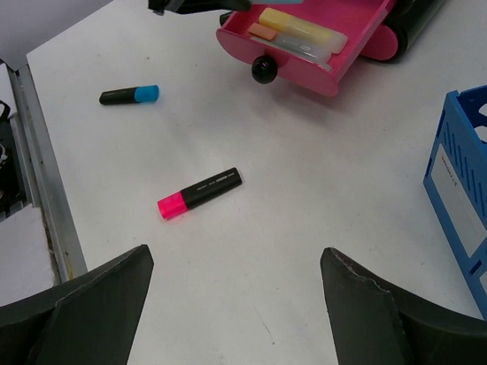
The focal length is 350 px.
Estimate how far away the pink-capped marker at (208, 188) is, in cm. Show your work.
Physical span ≈ 10.3 cm
Edge pixels: (160, 211), (239, 174)
Span in the image = √((239 − 160)² + (211 − 174)²) = 87 px
Distance = focal length × physical span / span in the image = 350 × 10.3 / 87 = 41.4 cm
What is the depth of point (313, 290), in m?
0.34
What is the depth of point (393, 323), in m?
0.08
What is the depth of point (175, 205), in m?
0.41
